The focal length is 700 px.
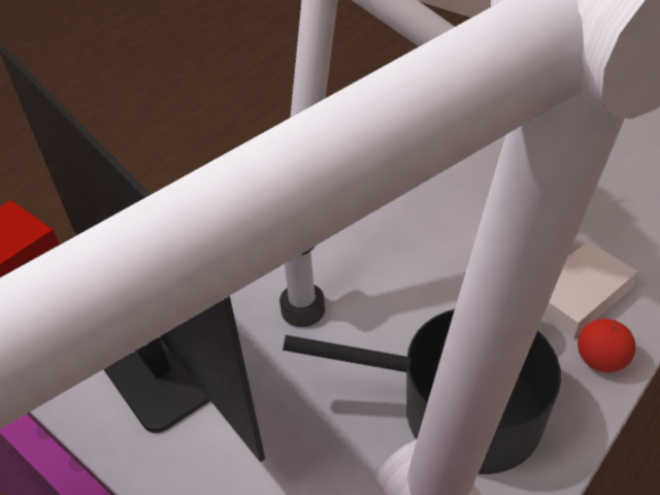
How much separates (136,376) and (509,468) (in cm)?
56.0

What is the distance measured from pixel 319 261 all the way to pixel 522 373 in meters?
0.398

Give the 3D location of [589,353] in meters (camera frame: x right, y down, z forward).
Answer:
(0.375, 0.153, 1.016)

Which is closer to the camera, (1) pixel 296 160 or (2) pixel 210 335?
(1) pixel 296 160

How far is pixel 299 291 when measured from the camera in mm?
1090

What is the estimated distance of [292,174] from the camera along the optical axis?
0.336m

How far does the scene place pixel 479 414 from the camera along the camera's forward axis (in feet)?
1.931

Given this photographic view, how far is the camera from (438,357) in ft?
3.469

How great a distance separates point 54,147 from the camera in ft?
3.189

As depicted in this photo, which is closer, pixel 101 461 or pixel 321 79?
pixel 321 79

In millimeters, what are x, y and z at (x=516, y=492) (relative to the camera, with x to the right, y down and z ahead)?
(244, 321, 921)

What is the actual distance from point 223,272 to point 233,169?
50 mm

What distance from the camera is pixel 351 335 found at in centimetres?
111.6

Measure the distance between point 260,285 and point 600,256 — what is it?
0.570 m

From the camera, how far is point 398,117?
34.4 cm

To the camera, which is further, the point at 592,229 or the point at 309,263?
the point at 592,229

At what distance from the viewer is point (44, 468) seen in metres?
0.456
